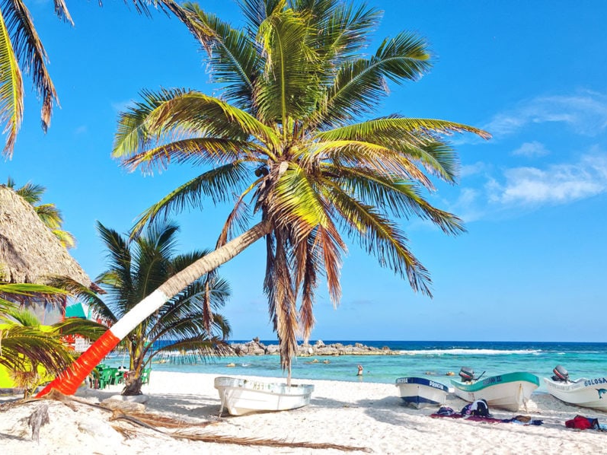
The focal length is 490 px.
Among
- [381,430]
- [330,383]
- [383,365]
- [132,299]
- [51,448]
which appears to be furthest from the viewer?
[383,365]

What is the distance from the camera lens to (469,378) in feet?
44.8

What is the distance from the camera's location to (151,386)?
17681mm

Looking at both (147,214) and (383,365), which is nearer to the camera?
(147,214)

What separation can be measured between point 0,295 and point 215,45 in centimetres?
555

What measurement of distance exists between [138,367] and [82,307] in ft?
23.4

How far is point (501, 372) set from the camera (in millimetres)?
29120

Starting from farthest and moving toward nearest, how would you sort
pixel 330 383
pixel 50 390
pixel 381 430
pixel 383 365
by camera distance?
1. pixel 383 365
2. pixel 330 383
3. pixel 381 430
4. pixel 50 390

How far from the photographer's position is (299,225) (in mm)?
7472

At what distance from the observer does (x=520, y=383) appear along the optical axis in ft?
37.0

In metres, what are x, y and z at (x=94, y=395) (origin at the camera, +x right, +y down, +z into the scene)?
(-5.52, 4.42, 13.12)

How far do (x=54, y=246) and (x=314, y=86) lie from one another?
6.58 metres

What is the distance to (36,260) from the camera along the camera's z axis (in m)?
9.97

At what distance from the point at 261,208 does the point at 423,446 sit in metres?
4.68

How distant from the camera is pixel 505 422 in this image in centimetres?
916

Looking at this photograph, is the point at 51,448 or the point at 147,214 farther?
the point at 147,214

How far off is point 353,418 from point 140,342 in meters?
4.88

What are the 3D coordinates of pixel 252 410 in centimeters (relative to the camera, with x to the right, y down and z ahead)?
(-99, 358, 966)

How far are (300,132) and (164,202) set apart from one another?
9.40ft

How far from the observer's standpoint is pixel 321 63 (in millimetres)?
9065

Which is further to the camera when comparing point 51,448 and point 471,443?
point 471,443

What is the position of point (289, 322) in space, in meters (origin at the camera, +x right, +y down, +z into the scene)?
(-0.27, 1.77, 9.22)

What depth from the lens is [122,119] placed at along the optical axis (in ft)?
29.8
